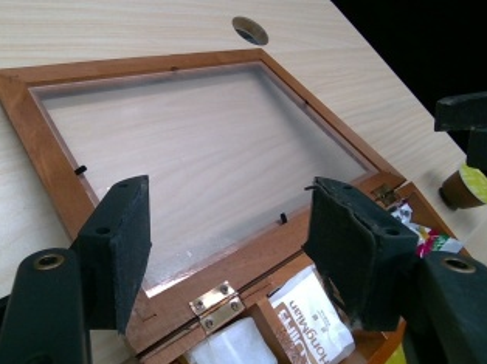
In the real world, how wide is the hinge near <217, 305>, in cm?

1.5 centimetres

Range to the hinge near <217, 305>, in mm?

158 millimetres

